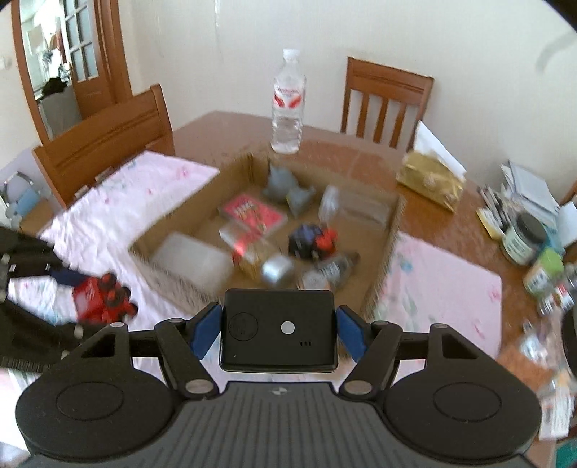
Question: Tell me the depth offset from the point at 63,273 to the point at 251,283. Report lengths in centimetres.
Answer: 13.9 cm

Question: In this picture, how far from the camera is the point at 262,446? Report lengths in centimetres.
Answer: 3.8 cm

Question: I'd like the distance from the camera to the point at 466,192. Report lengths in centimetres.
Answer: 48.2 cm

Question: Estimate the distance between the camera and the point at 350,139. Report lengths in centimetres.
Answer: 60.6 cm

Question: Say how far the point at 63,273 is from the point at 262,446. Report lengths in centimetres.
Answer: 21.7 cm

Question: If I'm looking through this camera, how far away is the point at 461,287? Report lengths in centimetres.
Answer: 31.8 cm

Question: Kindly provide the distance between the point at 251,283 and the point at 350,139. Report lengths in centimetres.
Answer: 47.6 cm

